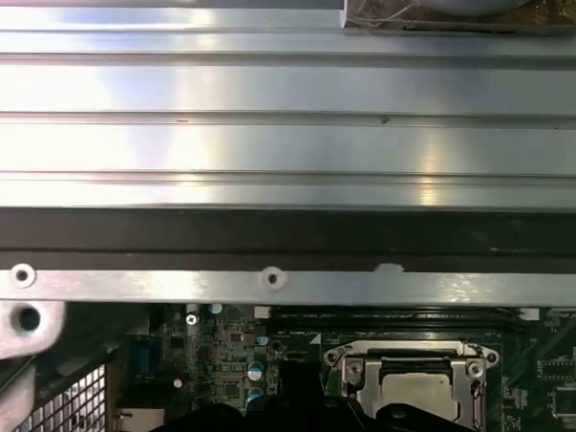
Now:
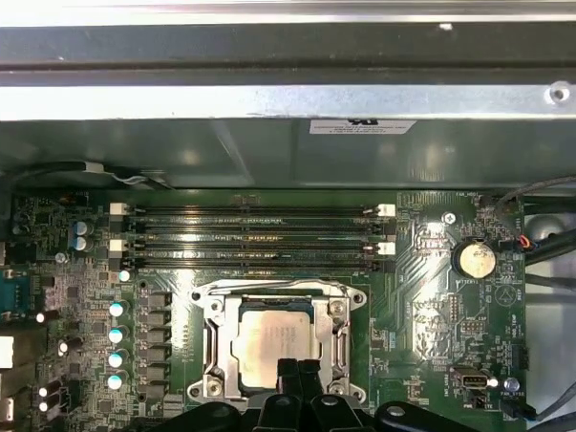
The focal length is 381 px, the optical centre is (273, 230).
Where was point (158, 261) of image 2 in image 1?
[291, 322]
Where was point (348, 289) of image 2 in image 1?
[482, 349]
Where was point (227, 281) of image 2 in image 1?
[363, 342]
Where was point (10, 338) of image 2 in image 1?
[161, 411]
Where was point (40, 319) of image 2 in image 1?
[178, 385]
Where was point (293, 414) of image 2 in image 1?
on the gripper
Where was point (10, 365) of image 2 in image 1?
out of view
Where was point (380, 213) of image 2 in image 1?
hidden
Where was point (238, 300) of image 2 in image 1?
[378, 363]
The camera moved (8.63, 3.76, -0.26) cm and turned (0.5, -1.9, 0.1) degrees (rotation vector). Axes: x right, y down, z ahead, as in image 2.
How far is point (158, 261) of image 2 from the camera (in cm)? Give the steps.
Match in image 1: (291, 322)
Lens distortion: small
Corrected for the turn = (291, 322) rotated by (-0.5, 1.9, -0.1) degrees = (304, 326)
Parallax in x = 304 - 158 = 146 px
Pixels from centre = 304 - 273 = 31 px
Depth = (focal length * move right - pixels from centre * move ahead) / parallax = (381 * 8.63 - 31 * (-0.26)) / 146 = (3288.03 - (-8.06)) / 146 = 3296.09 / 146 = 22.6 cm
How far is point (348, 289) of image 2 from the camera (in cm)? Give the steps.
Match in image 1: (482, 349)
Lens distortion: small
Corrected for the turn = (482, 349) rotated by (-0.5, 1.9, -0.1) degrees = (500, 355)
Parallax in x = 500 - 348 = 152 px
Pixels from centre = 500 - 273 = 227 px
Depth = (focal length * move right - pixels from centre * move ahead) / parallax = (381 * 8.63 - 227 * (-0.26)) / 152 = (3288.03 - (-59.02)) / 152 = 3347.05 / 152 = 22.0 cm
